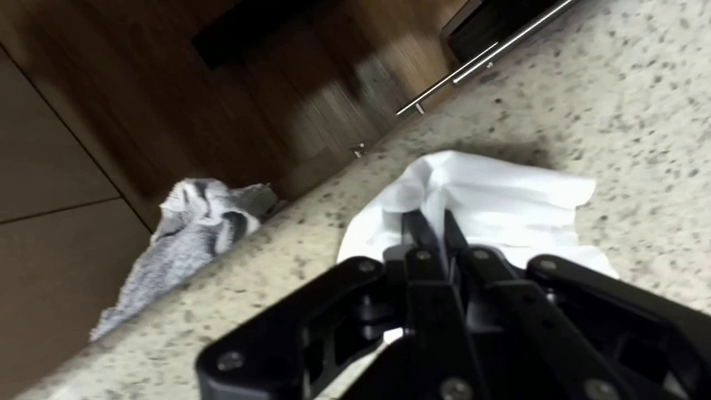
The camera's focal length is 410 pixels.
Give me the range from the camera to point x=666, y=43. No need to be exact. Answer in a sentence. It's roughly 174 mm from the lens.
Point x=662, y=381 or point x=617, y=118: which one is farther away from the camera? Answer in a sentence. That would be point x=617, y=118.
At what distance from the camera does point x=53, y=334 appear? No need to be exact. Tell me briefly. 658 mm or so.
